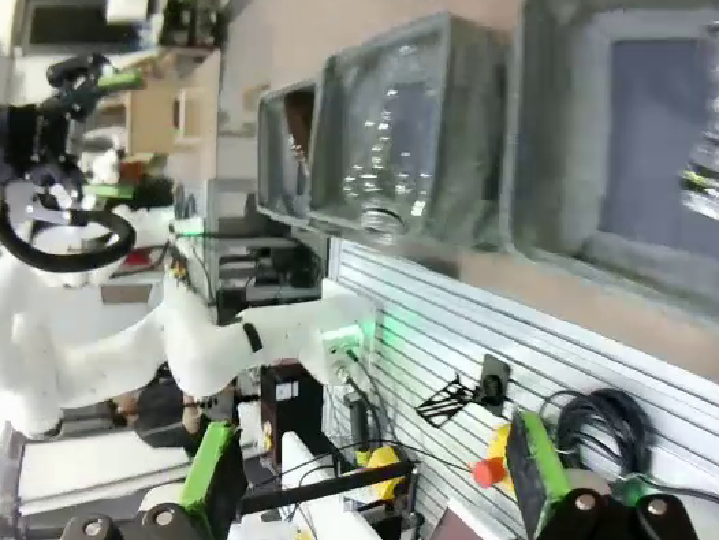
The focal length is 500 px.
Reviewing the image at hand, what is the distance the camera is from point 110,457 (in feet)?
11.301

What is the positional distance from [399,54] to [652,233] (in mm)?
358

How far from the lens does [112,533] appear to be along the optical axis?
8.3cm

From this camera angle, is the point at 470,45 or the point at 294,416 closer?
the point at 470,45

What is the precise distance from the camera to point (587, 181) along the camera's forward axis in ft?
1.235

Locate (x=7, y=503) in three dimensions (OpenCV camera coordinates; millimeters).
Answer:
(-2567, 1654, 2636)

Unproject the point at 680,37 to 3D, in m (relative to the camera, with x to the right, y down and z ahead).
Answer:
(0.237, -0.176, 0.284)

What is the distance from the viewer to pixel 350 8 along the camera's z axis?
727 millimetres

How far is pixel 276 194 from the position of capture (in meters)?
0.935

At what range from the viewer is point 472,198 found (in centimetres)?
42.7

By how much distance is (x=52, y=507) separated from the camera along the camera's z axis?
280.6 cm

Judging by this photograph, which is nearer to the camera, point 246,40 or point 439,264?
point 439,264

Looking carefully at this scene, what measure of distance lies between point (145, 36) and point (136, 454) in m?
3.724

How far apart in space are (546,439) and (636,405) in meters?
0.463

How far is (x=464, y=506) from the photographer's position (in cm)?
68.7

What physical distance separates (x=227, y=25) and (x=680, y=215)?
14.906ft

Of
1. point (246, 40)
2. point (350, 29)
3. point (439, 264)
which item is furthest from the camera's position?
point (246, 40)

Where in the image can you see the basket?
(634, 280)
